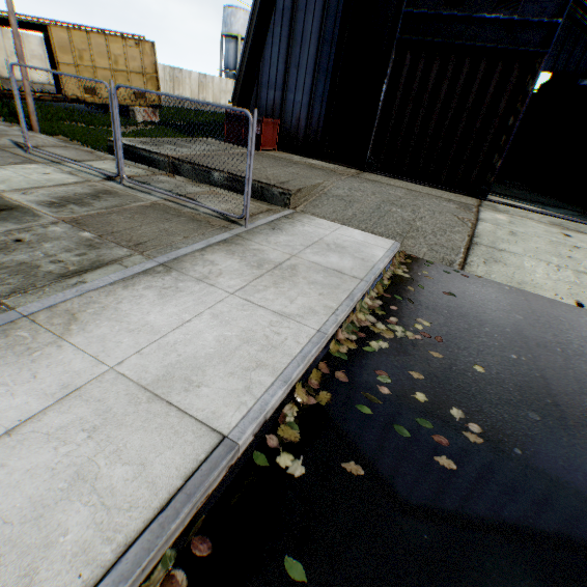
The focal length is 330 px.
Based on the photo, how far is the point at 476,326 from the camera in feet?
17.3

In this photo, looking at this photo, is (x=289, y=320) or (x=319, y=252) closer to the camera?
(x=289, y=320)

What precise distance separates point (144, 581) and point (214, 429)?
99 cm

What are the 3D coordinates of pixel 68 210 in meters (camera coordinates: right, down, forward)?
(-4.27, -1.59, 6.43)

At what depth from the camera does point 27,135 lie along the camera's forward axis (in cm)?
932

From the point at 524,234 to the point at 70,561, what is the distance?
10.00 m

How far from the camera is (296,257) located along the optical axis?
6.07 m

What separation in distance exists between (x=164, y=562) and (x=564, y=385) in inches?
193

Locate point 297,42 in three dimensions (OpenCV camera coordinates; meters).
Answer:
(0.16, -9.76, 12.89)

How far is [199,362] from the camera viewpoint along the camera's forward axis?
3.41m

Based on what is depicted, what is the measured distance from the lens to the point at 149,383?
308 centimetres

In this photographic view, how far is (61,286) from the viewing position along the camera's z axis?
4213 millimetres

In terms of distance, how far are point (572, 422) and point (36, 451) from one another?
519cm

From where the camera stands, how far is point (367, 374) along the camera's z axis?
3.90 m

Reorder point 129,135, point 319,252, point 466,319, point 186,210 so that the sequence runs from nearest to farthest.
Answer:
point 466,319 → point 319,252 → point 186,210 → point 129,135

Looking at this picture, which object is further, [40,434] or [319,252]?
[319,252]

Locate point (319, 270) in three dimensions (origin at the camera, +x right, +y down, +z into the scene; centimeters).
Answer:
(47, -41, 576)

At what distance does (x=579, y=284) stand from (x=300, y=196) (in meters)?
6.76

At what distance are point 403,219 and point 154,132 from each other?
14567 millimetres

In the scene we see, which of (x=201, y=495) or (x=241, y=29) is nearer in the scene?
(x=201, y=495)

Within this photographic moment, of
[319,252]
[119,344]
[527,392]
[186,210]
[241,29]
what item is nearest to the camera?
[119,344]

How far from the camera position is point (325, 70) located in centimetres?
1279

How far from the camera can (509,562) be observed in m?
2.37
